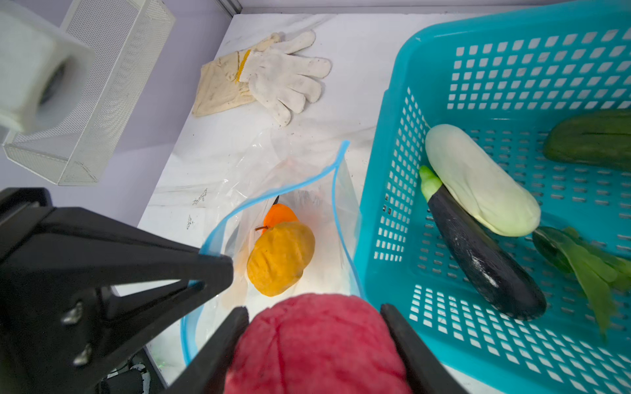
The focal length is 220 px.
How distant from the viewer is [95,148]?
0.367 metres

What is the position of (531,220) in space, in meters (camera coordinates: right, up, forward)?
(0.196, -0.025, 0.197)

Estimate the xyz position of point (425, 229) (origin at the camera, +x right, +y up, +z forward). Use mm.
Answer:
(137, -44, 267)

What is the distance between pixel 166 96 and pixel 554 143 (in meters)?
0.687

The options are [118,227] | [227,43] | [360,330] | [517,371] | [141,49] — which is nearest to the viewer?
[360,330]

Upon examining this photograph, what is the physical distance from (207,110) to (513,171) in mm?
559

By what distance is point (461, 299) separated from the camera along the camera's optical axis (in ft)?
0.740

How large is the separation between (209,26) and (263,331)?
696 millimetres

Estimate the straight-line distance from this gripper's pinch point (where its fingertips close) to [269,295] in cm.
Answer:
16.6

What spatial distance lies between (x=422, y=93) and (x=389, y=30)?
17.0 cm

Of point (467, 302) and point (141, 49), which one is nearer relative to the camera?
point (467, 302)

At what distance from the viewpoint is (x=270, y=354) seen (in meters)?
0.064

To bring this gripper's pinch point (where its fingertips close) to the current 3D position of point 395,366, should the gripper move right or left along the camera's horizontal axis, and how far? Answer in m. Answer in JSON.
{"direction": "right", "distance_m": 0.025}

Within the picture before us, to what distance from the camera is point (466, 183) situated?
218 mm

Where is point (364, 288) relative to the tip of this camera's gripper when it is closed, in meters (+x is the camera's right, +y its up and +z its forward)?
(0.045, -0.026, 0.092)

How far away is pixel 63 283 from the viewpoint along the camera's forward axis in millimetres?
78

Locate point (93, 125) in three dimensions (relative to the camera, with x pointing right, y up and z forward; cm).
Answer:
(-34.1, 9.6, 34.6)

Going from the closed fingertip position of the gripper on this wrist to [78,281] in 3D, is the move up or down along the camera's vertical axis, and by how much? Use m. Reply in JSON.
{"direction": "up", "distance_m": 0.020}

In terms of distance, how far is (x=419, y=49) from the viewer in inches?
8.43

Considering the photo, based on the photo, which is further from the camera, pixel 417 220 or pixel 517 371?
pixel 417 220

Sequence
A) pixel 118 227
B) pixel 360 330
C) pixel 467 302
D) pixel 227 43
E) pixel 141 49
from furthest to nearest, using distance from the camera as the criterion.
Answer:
1. pixel 227 43
2. pixel 141 49
3. pixel 467 302
4. pixel 118 227
5. pixel 360 330

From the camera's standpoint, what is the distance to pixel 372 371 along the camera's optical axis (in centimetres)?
5.8

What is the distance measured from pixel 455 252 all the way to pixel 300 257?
0.158m

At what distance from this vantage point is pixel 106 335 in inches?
4.12

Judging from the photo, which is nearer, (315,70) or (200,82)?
(315,70)

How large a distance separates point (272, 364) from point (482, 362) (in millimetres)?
162

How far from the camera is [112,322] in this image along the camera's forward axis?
110mm
